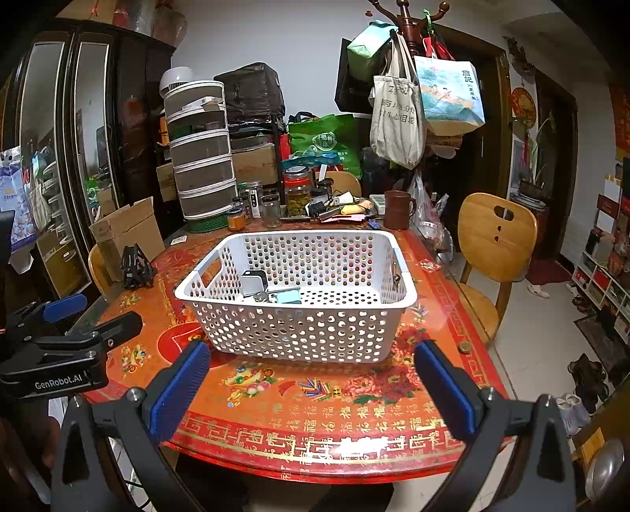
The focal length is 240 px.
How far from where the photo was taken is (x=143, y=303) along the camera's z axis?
50.3cm

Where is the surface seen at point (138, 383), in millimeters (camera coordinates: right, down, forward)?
(-300, 196, 302)

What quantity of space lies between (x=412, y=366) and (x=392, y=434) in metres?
0.114

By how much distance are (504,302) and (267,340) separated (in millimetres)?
1101

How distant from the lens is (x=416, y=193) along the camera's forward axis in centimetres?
98.2

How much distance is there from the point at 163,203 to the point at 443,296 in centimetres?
160.1

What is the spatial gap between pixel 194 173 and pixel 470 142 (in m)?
2.425

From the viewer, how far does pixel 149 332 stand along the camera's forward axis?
41.4 centimetres

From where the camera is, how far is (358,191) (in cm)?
123.2

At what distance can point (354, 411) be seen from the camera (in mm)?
270

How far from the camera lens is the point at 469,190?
127.4 cm

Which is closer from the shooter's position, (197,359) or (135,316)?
(197,359)

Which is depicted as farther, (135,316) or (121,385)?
(121,385)

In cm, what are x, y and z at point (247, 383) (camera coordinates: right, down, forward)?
(-9.5, 16.7, 31.9)

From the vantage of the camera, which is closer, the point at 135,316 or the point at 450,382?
the point at 450,382

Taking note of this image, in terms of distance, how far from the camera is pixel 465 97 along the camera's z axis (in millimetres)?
614

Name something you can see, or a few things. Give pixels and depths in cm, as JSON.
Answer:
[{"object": "coin", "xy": [465, 346], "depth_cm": 32.4}]

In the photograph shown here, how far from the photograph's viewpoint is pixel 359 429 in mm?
246
